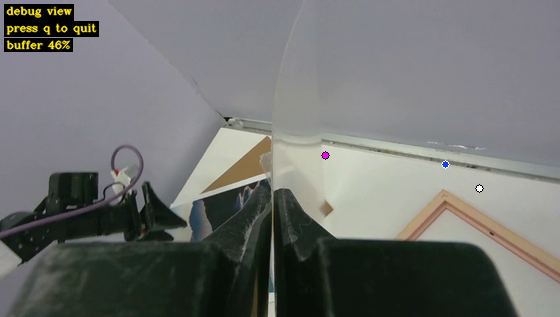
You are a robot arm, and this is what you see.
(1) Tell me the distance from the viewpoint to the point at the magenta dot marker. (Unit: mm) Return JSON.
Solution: {"answer_mm": 676}
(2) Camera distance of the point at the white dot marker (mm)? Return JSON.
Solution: {"answer_mm": 486}
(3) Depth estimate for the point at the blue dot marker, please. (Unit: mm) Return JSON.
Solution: {"answer_mm": 536}
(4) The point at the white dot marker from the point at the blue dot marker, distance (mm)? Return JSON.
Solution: {"answer_mm": 71}
